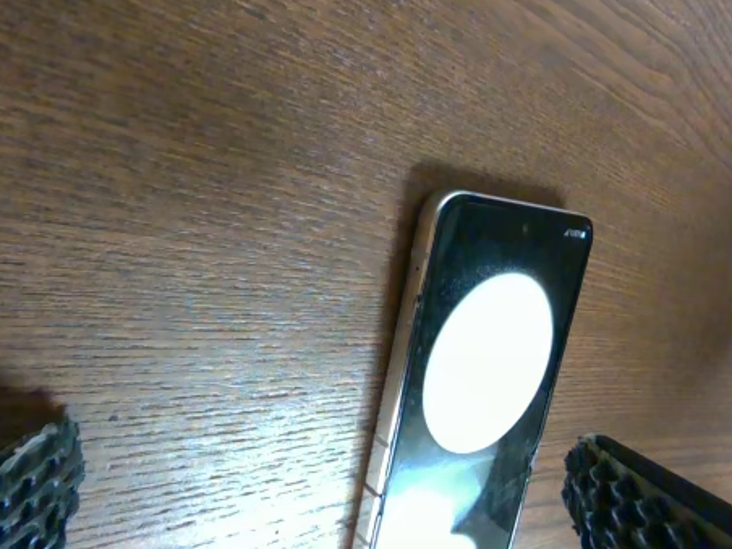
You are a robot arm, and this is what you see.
Q: Compute the depth difference, the surface at (x=566, y=178) minus the surface at (x=204, y=271). (Unit: centimeters) A rough figure will do. Say it as you would aloud.
A: Seven centimetres.
Q: From this vantage point, how far off is the surface at (x=648, y=384) in centimeters? A rough figure will do. Say it as you would aloud.
A: Twenty-five centimetres.
Q: Distance from the surface at (x=34, y=208) to the surface at (x=221, y=326) in centimeters? A rough figure will do. Say it as you would aloud.
A: Four centimetres.
Q: Give me the range from the camera to the surface at (x=221, y=326). (Unit: centimeters) A rough figure will do. Say it as you would aloud.
A: Eleven centimetres.
Q: How far is the surface at (x=566, y=178) located from the surface at (x=230, y=172) in centimeters? A rough figure will do. Say it as you would aloud.
A: Twelve centimetres.
Q: Depth reading at the surface at (x=34, y=208) in centimeters? A rough figure will do. Say it as you would aloud.
A: Nine centimetres.
